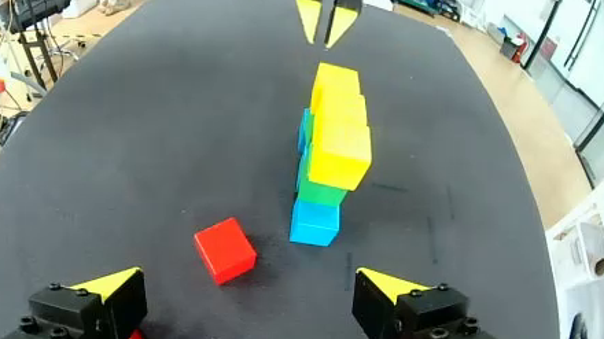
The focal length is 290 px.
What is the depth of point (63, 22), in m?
2.127
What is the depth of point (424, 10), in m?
2.955
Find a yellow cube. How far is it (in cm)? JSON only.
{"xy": [341, 140], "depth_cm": 15.9}
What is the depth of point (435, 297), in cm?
6.5
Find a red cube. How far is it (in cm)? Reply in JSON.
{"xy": [228, 255], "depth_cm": 17.4}
